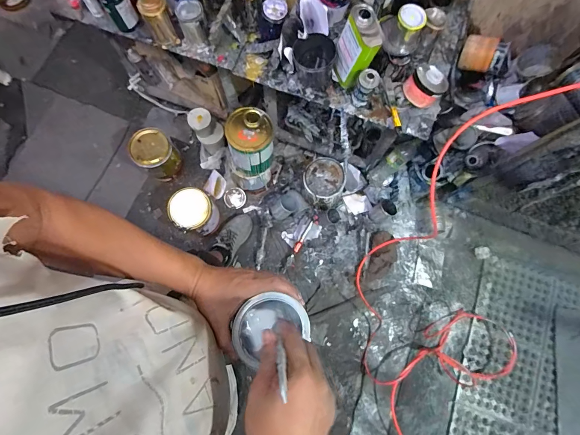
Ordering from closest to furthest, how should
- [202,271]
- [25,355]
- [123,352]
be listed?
[25,355]
[123,352]
[202,271]

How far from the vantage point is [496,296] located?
1291mm

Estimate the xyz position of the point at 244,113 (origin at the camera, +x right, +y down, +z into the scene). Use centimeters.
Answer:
(-15.5, -35.6, 107.9)

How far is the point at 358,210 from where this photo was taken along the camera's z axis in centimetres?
137.9

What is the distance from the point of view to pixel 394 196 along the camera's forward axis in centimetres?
132.4

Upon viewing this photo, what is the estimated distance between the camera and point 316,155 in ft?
4.52

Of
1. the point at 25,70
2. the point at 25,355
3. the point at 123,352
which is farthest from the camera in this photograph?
the point at 25,70

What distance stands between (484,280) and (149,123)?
1.64 metres

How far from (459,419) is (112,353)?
4.502ft

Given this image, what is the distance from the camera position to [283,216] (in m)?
1.33

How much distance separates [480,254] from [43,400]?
146.7 centimetres

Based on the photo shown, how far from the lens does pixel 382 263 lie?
50.65 inches

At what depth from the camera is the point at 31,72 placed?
155.3cm

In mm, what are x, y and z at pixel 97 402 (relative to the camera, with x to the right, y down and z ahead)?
(-151, 145, 247)

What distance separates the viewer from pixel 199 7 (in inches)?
34.08

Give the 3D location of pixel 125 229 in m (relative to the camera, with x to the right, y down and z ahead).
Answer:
(-0.224, 0.016, 0.427)

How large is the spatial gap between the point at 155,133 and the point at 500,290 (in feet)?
5.04

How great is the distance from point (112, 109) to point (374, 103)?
1250 mm

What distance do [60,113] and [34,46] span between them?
437 mm

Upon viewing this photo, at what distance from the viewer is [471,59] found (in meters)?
1.07

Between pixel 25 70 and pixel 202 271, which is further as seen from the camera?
pixel 25 70

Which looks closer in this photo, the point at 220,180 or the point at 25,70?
the point at 220,180

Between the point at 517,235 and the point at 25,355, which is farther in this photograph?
the point at 517,235
